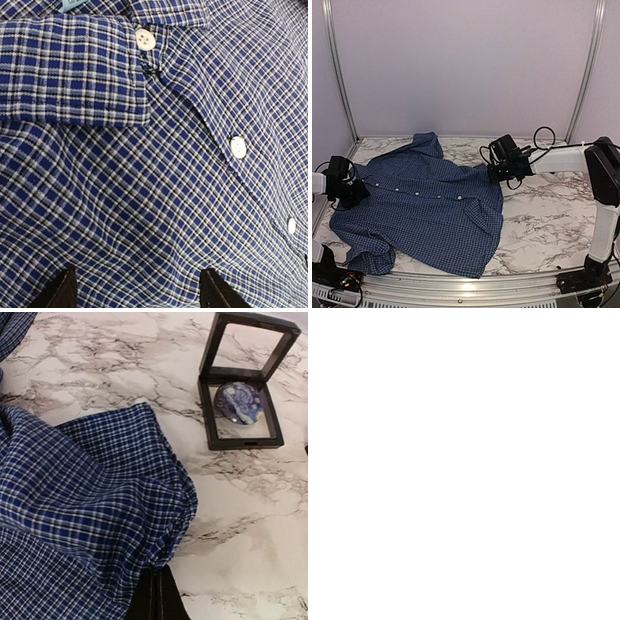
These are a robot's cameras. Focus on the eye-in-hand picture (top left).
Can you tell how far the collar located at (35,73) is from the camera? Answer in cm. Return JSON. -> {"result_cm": 6.6}
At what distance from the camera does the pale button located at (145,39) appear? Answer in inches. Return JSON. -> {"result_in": 3.7}
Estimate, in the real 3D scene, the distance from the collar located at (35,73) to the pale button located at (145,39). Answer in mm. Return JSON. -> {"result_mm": 51}
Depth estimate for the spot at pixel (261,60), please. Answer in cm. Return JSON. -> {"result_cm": 12.3}
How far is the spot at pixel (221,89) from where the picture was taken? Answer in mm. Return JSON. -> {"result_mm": 113}
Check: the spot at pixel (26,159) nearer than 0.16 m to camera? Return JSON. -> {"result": true}
